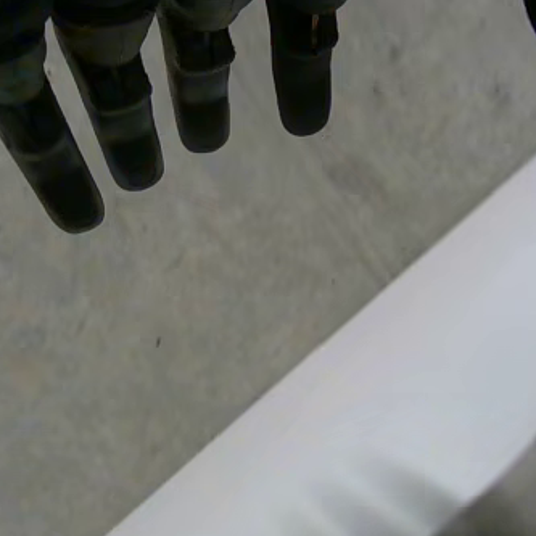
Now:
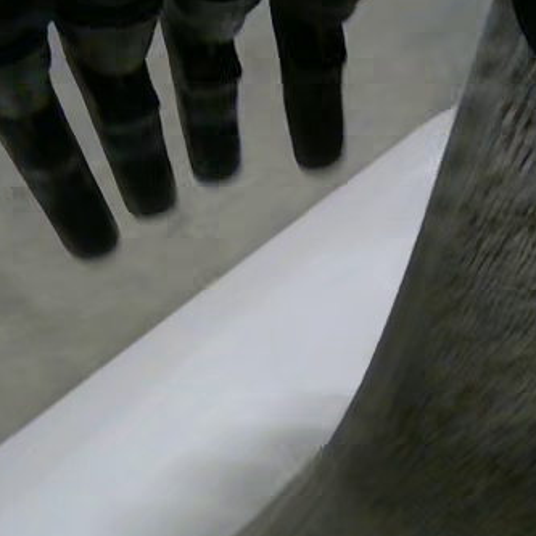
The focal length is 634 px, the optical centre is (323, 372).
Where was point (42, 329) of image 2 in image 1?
[394, 208]
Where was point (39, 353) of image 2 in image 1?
[392, 229]
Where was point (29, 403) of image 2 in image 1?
[386, 270]
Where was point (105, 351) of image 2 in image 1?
[441, 226]
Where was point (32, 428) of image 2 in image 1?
[394, 290]
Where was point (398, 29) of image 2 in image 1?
out of view
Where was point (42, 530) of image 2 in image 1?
[462, 355]
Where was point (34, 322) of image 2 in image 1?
[388, 203]
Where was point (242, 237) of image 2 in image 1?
out of view
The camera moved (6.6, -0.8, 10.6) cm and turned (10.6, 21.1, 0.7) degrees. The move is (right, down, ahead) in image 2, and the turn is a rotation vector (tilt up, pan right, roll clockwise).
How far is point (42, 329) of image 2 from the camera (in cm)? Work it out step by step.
In image 1: (394, 208)
Lens distortion: small
With the camera's turn undone = (394, 208) rotated by (-10.6, -21.1, -0.7) degrees = (156, 328)
Disparity in x = 156 - 42 = 114 px
Pixels from centre = 156 - 323 = -167 px
Depth = (focal length * move right - pixels from centre * move ahead) / disparity = (634 * 6.6 - (-167) * 10.6) / 114 = (4184.4 - (-1770.2)) / 114 = 5954.6 / 114 = 52.2 cm
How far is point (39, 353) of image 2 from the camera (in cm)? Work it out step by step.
In image 1: (392, 229)
Lens distortion: small
With the camera's turn undone = (392, 229) rotated by (-10.6, -21.1, -0.7) degrees = (154, 348)
Disparity in x = 154 - 39 = 115 px
Pixels from centre = 154 - 323 = -169 px
Depth = (focal length * move right - pixels from centre * move ahead) / disparity = (634 * 6.6 - (-169) * 10.6) / 115 = (4184.4 - (-1791.4)) / 115 = 5975.8 / 115 = 52.0 cm
